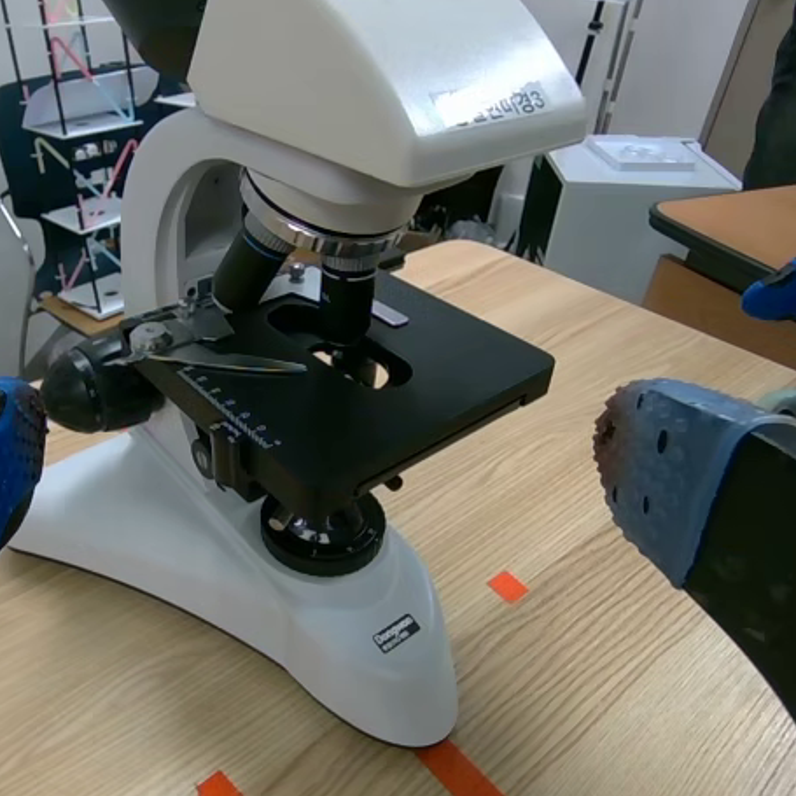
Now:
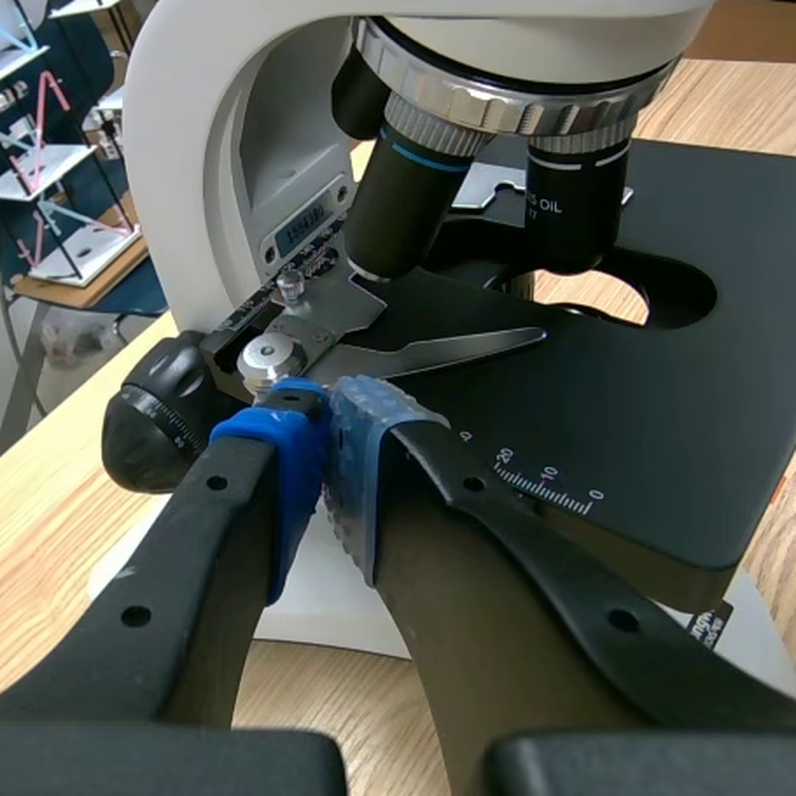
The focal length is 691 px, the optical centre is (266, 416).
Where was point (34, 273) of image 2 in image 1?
[62, 295]
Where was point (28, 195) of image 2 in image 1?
[82, 229]
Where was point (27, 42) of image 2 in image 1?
[126, 113]
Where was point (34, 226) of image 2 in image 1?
[77, 257]
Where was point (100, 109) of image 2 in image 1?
hidden
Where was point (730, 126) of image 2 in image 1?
[618, 352]
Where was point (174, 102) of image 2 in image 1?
[150, 178]
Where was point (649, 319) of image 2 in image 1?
[380, 389]
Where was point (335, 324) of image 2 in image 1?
[199, 333]
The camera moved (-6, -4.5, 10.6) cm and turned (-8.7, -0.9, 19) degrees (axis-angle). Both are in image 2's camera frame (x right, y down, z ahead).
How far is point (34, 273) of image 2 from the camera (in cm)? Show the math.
In image 1: (62, 295)
Lens distortion: small
Without the rotation = (62, 295) rotated by (8.7, 0.9, -19) degrees = (21, 261)
Disparity in x = 21 - 34 = -13 px
Pixels from centre = 21 - 266 = -245 px
Depth = (focal length · move right - pixels from centre · move ahead) / disparity = (691 · (-6) - (-245) · 10.6) / (-13) = (-4146 - (-2597)) / (-13) = -1549 / (-13) = 119.2 cm
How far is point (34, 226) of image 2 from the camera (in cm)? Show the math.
In image 1: (77, 257)
Lens distortion: small
Without the rotation = (77, 257) rotated by (8.7, 0.9, -19) degrees = (21, 217)
Disparity in x = 21 - 34 = -13 px
Pixels from centre = 21 - 266 = -245 px
Depth = (focal length · move right - pixels from centre · move ahead) / disparity = (691 · (-6) - (-245) · 10.6) / (-13) = (-4146 - (-2597)) / (-13) = -1549 / (-13) = 119.2 cm
